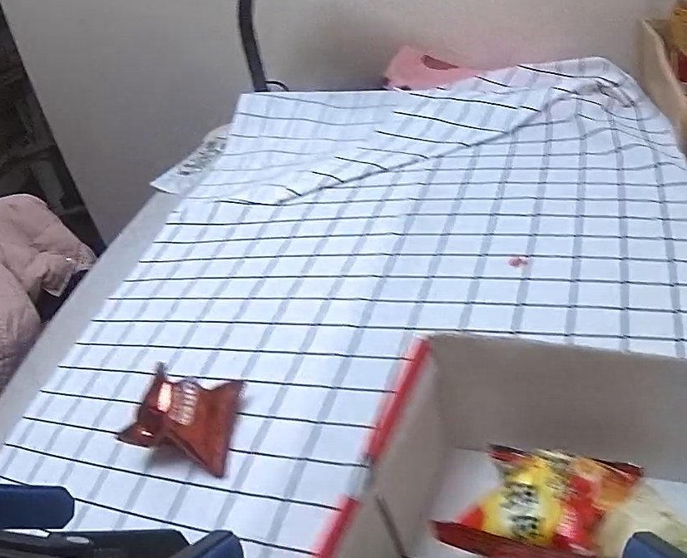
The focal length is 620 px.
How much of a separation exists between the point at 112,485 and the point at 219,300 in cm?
24.4

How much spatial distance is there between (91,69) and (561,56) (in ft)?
3.15

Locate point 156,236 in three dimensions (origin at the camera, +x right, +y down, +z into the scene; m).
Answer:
(-0.266, -0.067, 0.857)

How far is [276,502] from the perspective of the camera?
443mm

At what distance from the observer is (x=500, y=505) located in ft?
1.08

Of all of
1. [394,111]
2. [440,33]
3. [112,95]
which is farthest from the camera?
[112,95]

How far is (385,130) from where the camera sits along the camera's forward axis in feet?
3.03

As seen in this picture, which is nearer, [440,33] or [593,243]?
[593,243]

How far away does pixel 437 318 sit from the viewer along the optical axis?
0.56m

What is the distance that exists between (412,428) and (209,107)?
1.05 meters

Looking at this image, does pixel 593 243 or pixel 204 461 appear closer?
pixel 204 461

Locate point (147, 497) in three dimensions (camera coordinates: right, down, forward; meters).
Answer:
(-0.169, 0.174, 0.478)

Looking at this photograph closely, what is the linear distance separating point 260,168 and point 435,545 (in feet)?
2.24

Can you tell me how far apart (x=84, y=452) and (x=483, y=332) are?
0.39 m

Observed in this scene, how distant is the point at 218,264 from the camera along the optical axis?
2.442 ft

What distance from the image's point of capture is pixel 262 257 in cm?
72.9

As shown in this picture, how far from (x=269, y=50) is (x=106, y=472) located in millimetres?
884

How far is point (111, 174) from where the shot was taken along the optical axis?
1.41 metres

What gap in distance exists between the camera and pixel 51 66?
125.7 centimetres

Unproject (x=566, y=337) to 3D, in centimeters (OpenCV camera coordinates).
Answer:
(18.8, 4.6, 50.1)

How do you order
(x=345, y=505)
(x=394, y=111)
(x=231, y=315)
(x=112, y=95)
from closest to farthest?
1. (x=345, y=505)
2. (x=231, y=315)
3. (x=394, y=111)
4. (x=112, y=95)

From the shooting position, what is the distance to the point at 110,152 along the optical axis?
1368 millimetres

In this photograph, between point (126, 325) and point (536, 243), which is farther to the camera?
point (126, 325)
